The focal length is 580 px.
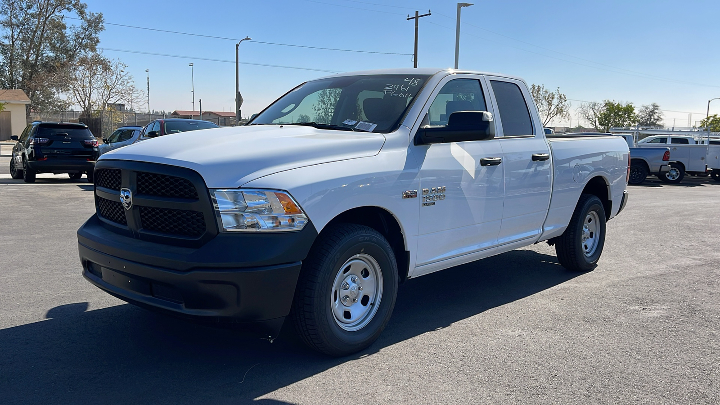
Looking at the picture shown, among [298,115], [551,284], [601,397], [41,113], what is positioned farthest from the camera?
[41,113]

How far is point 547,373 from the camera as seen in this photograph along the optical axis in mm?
3674

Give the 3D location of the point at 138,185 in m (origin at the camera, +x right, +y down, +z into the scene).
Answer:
(-1.39, -0.11, 3.65)

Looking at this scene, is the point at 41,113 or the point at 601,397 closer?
the point at 601,397

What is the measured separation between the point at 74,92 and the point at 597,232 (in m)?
43.8

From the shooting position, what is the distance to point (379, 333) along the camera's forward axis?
13.3 ft

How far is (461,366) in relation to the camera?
12.4ft

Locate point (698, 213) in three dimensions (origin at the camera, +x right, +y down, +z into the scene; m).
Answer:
(6.88, 0.23, 11.82)

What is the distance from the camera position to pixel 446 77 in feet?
15.6

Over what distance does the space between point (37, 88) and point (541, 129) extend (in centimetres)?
5237

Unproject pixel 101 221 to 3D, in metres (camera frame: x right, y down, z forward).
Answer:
(-1.84, 0.14, 4.12)

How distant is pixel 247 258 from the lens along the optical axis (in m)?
3.25

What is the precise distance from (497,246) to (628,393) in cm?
191

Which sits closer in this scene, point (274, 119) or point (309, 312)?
point (309, 312)

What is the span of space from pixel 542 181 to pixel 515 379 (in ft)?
7.96

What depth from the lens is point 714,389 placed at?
137 inches

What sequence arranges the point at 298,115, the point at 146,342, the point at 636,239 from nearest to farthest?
the point at 146,342 → the point at 298,115 → the point at 636,239

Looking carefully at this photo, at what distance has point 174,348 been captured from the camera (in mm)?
3979

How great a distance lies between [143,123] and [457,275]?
4358 cm

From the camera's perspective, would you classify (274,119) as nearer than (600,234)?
Yes

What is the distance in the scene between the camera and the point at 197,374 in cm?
357

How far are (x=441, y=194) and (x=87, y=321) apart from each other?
287 cm

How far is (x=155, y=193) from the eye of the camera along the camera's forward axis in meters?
3.57
